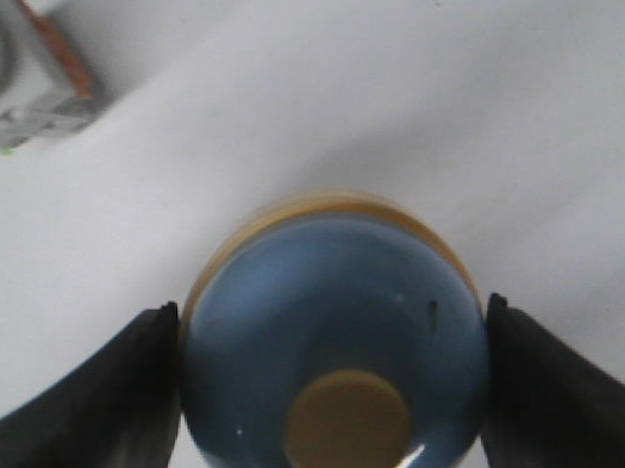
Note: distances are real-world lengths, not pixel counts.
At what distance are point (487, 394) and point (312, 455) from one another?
36mm

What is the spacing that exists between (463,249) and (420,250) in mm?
105

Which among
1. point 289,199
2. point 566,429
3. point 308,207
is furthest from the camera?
point 289,199

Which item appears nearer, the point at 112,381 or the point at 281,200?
the point at 112,381

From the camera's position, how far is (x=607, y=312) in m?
0.200

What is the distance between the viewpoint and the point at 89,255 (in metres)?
0.204

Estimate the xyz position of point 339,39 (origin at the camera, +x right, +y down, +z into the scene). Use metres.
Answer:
(0.009, -0.066, 0.196)

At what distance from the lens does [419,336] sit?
0.093 m

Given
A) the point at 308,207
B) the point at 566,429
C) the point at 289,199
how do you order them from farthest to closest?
the point at 289,199 > the point at 308,207 > the point at 566,429

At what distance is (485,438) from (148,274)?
13.0 cm

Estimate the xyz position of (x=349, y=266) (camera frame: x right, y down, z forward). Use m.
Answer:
(0.006, 0.005, 0.094)

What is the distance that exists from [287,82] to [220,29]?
0.094 ft

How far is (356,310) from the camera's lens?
0.092 metres

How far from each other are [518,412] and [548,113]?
5.08 inches

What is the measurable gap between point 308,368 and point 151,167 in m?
0.130

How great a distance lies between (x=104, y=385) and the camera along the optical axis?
0.087 metres

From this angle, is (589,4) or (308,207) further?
(589,4)

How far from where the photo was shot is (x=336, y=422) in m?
0.088

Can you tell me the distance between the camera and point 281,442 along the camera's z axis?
3.66 inches

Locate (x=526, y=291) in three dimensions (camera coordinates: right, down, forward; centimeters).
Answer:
(7.4, 2.0, 20.0)

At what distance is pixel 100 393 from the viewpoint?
8.4 centimetres

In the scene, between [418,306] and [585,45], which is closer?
[418,306]

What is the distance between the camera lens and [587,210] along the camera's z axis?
19.8 centimetres
